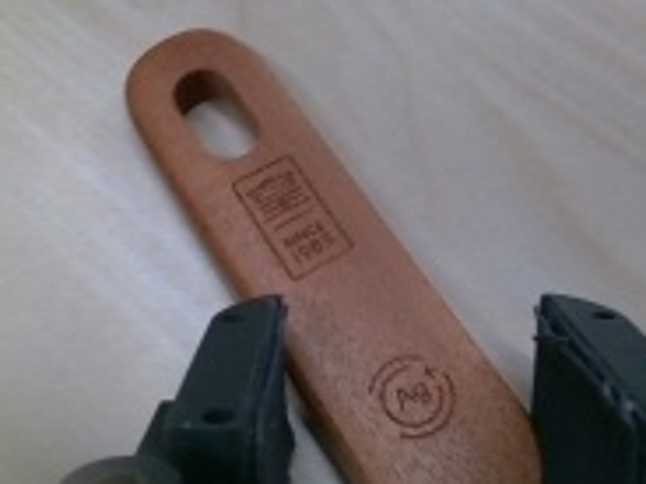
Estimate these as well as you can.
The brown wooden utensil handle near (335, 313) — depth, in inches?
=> Depth: 3.7 inches.
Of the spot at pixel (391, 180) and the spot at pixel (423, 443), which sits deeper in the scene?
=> That's the spot at pixel (391, 180).
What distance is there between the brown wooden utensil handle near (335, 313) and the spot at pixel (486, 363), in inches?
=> Best guess: 0.9 inches.
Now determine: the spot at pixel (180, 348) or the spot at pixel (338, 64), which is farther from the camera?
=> I think the spot at pixel (338, 64).
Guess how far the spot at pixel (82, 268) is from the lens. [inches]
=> Depth: 4.9 inches.
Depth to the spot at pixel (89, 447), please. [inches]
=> Looks like 4.3 inches.
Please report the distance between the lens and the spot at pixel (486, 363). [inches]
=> The camera is 4.0 inches from the spot at pixel (486, 363).
